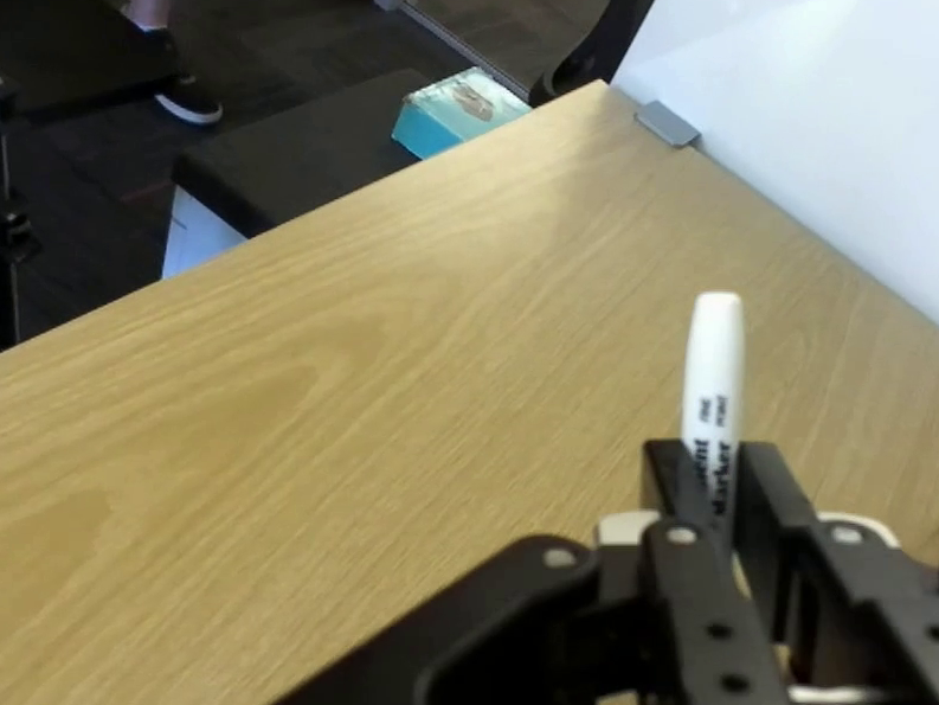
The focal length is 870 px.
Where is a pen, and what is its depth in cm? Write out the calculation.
Position in the image: (713, 372)
Edges: (682, 399), (741, 403)
Size in pixels = sqrt((741 - 682)^2 + (403 - 399)^2) = 59 px
Real size: about 1.1 cm
Depth = focal length * real size / size in pixels = 870 * 1.1 / 59 = 16.2 cm
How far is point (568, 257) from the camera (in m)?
0.636
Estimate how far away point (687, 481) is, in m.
0.149
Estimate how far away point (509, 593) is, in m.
0.112
